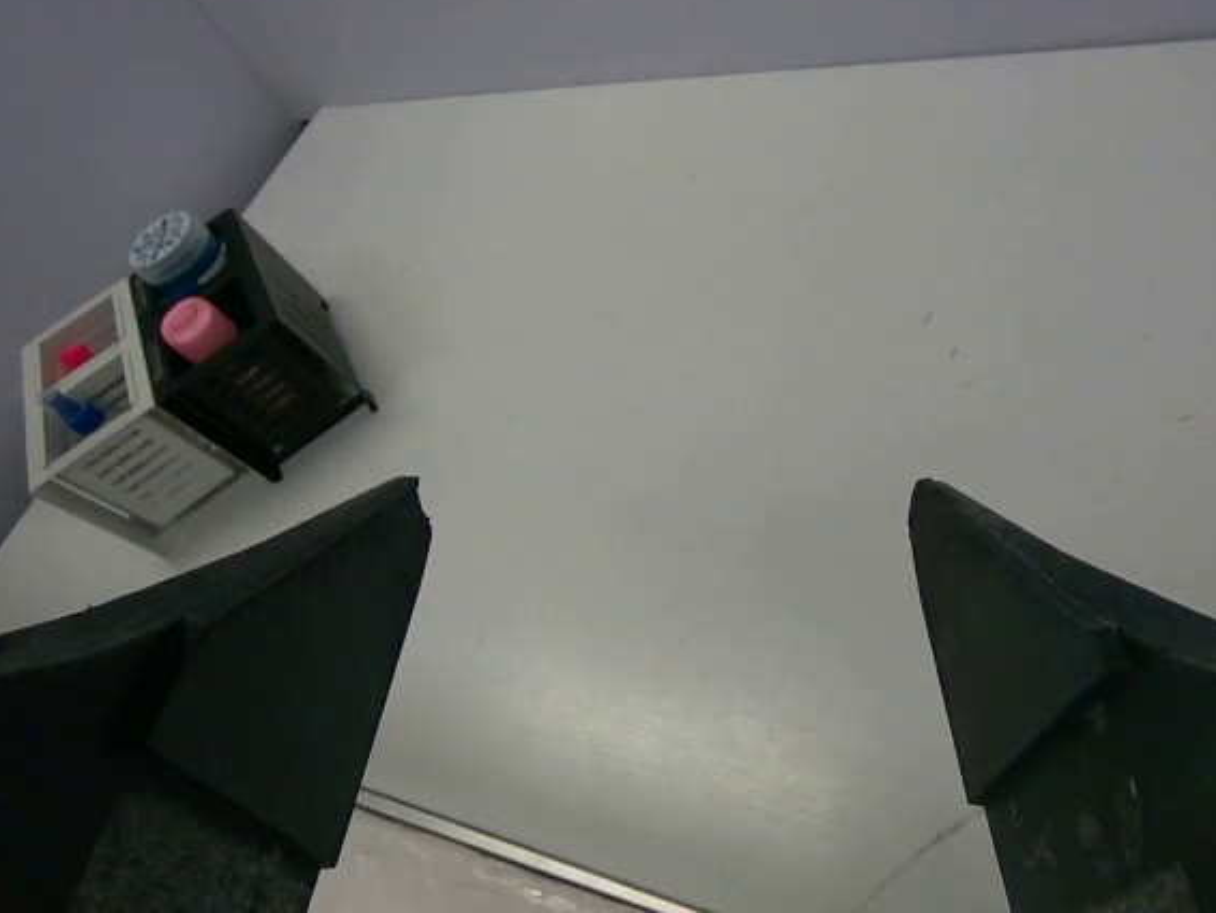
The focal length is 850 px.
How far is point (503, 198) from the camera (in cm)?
84.3
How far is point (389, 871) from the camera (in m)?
0.503
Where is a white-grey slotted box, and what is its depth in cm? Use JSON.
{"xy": [136, 473], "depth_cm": 65.0}
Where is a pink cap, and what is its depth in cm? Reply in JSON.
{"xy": [194, 327], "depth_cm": 62.2}
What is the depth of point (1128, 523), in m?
0.488
